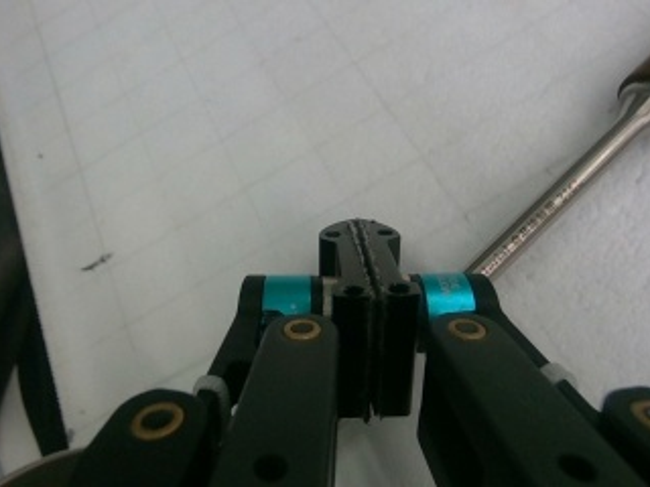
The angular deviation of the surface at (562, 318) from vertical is 90 degrees.
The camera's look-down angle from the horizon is 68 degrees.
